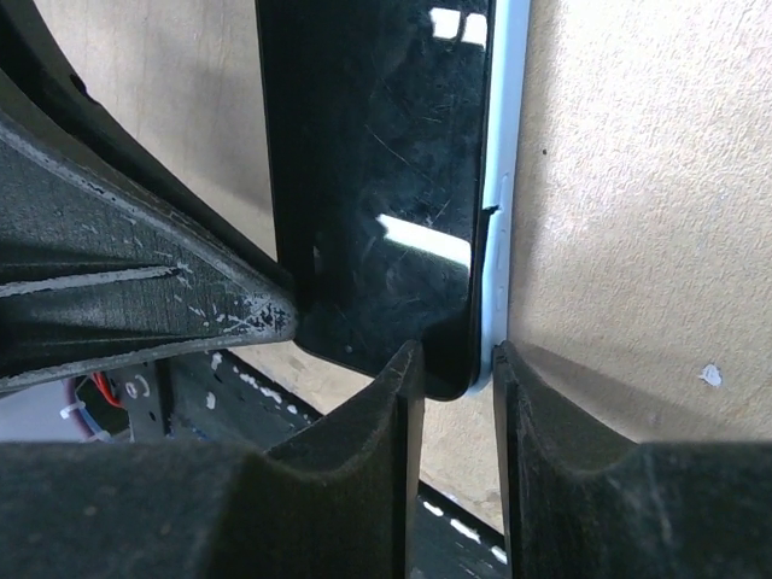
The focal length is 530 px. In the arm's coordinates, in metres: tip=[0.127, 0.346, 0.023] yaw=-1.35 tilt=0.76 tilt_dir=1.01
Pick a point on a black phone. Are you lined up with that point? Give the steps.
Black phone: at (374, 63)
Spot straight below the gripper: (459, 351)
Error right in the picture ~ -0.024 m
Error up in the picture ~ 0.076 m
Picture right, in the arm's axes = (cos(yaw), sin(yaw)) = (cos(-1.35), sin(-1.35)) = (0.219, -0.976)
Picture up, in the arm's axes = (-sin(yaw), cos(yaw)) = (0.976, 0.219)
Move = error right * picture right + error up * picture up = -0.024 * (0.219, -0.976) + 0.076 * (0.976, 0.219) = (0.069, 0.040) m
Goal = tip + move = (0.127, 0.346) + (0.069, 0.040) = (0.196, 0.386) m
Distance to move = sqrt(0.069**2 + 0.040**2) = 0.080 m
Lined up (within 0.02 m)? 0.080 >= 0.02, so no
